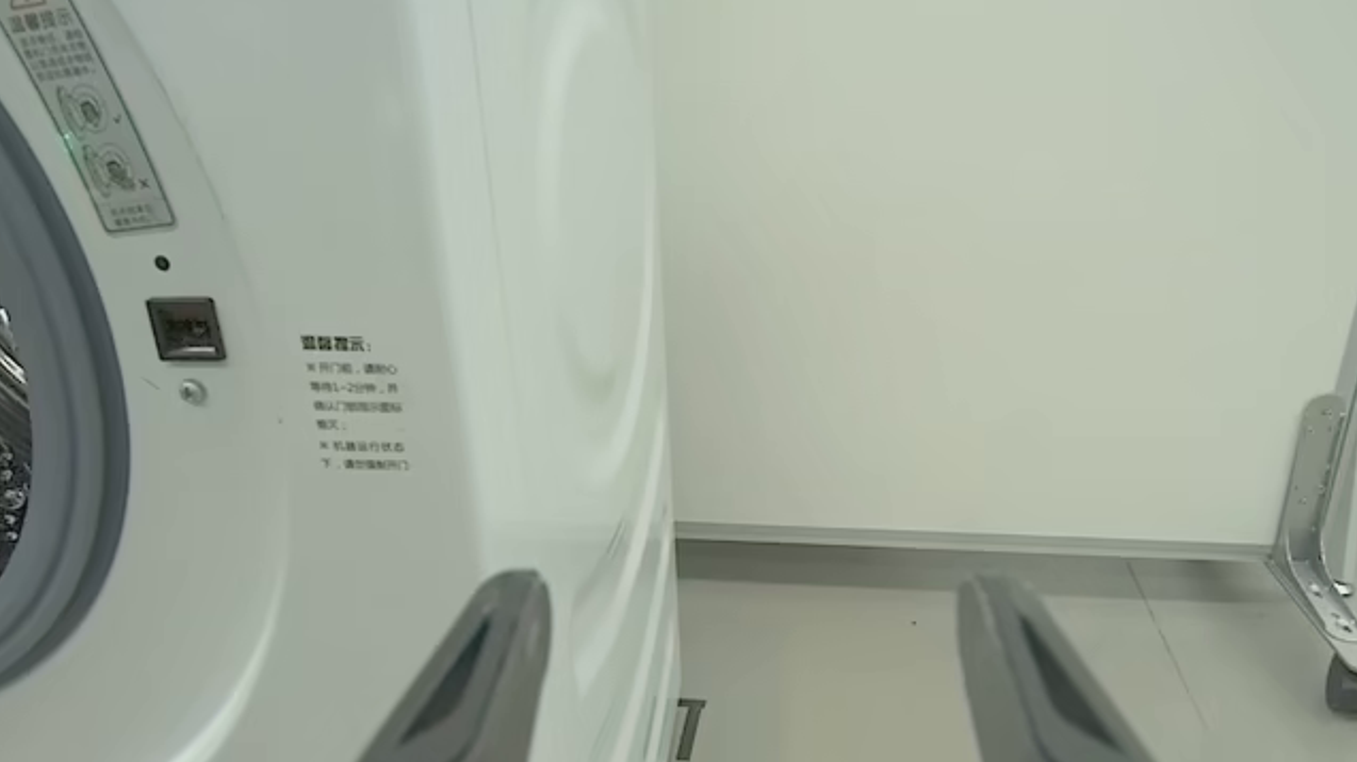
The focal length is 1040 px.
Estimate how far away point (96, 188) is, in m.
0.312
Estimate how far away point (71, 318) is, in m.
0.330
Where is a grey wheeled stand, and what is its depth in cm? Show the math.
Position in the image: (1321, 462)
Edge pixels: (1299, 434), (1352, 715)
Size in pixels = √((1352 - 1299)² + (715 - 434)²) = 286 px
Physical size ≈ 25.5 cm
Depth = focal length × physical size / size in pixels = 1040 × 25.5 / 286 = 92.7 cm
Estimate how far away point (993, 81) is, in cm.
81.9
